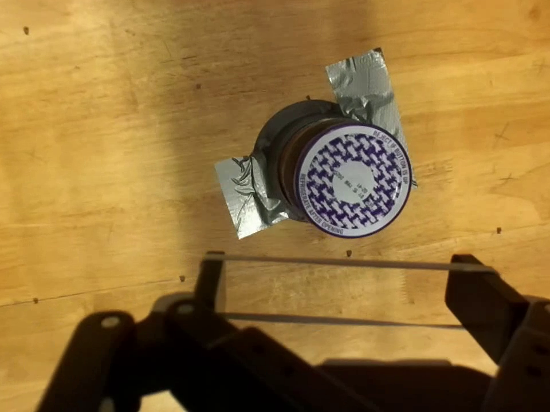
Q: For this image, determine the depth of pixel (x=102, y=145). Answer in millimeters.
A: 346 millimetres
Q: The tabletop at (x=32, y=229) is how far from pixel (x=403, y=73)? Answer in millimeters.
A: 340 millimetres
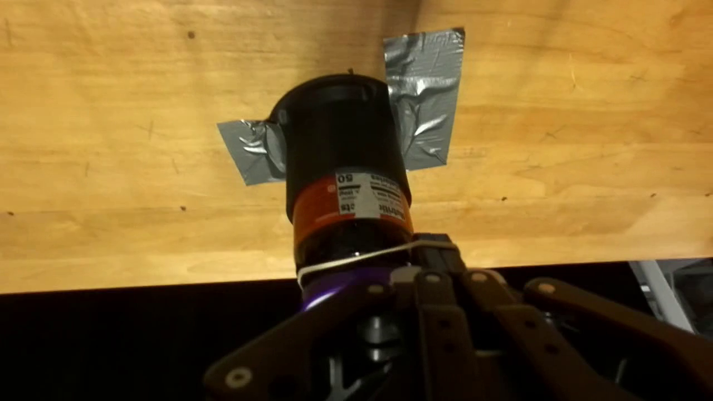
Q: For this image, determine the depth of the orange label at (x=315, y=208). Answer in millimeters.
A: 222 millimetres
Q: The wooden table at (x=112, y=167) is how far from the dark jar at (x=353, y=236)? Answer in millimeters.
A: 205 millimetres
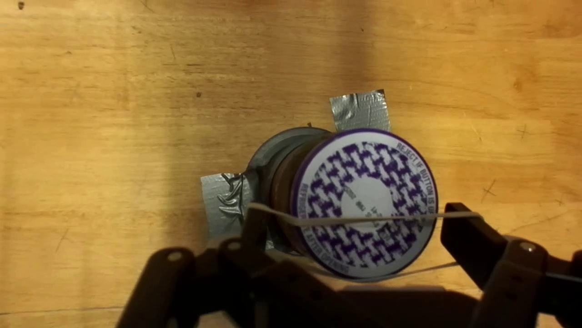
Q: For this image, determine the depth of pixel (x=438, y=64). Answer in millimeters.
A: 290 millimetres
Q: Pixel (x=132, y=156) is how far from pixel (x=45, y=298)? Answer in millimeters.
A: 118 millimetres
